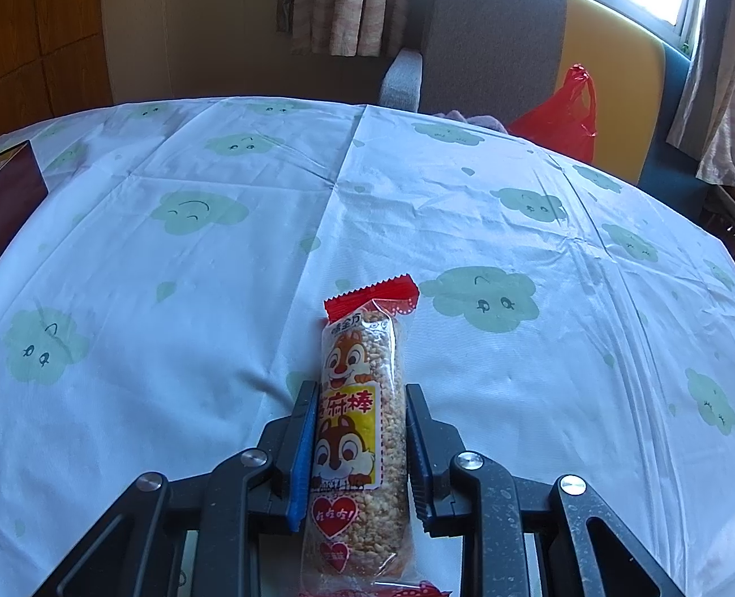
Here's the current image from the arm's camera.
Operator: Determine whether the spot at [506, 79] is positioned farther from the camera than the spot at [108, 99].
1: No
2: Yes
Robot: 1: No
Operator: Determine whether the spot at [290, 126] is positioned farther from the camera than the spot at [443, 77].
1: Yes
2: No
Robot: 2: No
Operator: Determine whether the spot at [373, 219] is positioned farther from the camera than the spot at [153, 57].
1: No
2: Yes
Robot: 1: No
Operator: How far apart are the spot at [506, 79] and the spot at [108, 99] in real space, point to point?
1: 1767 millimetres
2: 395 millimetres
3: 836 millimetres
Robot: 1: 1767 millimetres
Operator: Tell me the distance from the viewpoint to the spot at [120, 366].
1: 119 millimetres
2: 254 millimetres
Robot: 1: 119 millimetres
